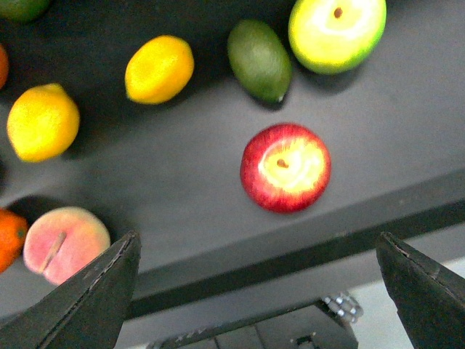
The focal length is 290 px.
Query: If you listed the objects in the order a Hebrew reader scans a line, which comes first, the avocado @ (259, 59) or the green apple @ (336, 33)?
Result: the green apple
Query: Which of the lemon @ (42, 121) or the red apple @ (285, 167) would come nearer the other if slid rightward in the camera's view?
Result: the lemon
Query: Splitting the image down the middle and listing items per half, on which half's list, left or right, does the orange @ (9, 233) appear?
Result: left
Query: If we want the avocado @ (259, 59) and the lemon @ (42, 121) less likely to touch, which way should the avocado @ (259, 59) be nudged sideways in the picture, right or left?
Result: right
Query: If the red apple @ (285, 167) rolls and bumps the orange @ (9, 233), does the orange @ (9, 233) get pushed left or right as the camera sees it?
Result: left
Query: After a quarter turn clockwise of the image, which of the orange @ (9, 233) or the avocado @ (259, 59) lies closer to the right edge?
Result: the avocado
